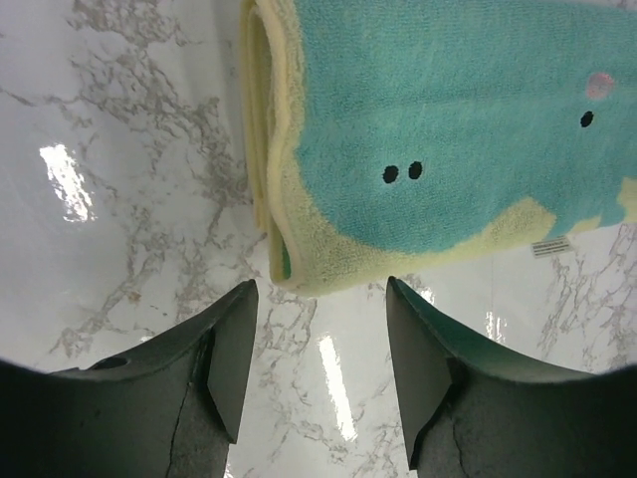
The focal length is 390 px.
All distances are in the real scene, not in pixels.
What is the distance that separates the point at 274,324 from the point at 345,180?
0.279ft

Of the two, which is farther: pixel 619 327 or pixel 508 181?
pixel 619 327

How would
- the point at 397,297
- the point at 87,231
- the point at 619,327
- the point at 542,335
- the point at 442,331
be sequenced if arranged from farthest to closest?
the point at 619,327, the point at 542,335, the point at 87,231, the point at 397,297, the point at 442,331

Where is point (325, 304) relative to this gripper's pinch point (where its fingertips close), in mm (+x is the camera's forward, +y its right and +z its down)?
(61, 3, 16)

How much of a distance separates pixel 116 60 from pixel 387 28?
0.099m

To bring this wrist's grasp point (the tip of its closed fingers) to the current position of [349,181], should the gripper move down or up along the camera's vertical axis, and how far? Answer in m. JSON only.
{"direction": "up", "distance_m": 0.043}

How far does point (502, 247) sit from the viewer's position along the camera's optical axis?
0.704 feet

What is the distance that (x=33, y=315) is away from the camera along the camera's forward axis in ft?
0.501

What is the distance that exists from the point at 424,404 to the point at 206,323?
0.058m

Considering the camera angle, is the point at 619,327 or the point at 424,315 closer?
the point at 424,315

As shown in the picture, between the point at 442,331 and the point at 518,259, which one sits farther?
the point at 518,259

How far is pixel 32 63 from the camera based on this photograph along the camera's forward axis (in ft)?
0.417

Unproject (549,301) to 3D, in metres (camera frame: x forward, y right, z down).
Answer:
(0.299, 0.174, 0.047)

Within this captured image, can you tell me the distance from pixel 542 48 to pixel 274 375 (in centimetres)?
21.4

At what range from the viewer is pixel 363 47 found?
0.144 meters

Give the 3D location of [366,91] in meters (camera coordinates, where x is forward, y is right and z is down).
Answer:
(0.153, 0.017, -0.059)

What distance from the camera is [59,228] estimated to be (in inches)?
5.77

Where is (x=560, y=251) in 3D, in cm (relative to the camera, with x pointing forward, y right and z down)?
(28.3, 17.3, 0.8)

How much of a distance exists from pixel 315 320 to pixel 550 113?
0.542 ft

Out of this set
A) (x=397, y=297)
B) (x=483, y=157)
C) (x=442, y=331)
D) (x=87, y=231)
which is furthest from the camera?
(x=483, y=157)

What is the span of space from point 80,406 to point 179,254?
12.5 centimetres

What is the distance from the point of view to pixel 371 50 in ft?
0.479

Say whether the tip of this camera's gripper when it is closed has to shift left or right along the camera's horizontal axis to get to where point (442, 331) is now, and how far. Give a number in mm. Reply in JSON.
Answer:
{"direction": "right", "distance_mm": 30}

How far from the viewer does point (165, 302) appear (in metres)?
0.173

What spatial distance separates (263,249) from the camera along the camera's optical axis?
18.4 centimetres

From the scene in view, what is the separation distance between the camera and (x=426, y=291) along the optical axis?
0.239 metres

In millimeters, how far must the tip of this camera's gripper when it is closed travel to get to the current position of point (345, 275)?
26
